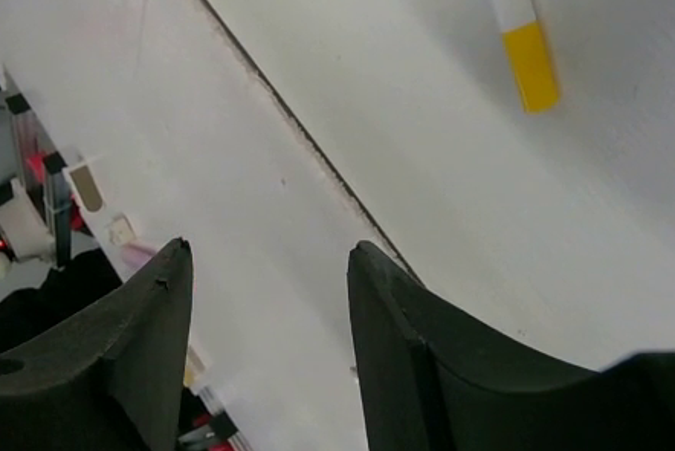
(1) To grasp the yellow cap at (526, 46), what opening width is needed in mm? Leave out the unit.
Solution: 13
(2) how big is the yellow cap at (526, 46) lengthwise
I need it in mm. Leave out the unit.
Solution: 30
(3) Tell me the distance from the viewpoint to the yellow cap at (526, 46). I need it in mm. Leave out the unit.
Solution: 203
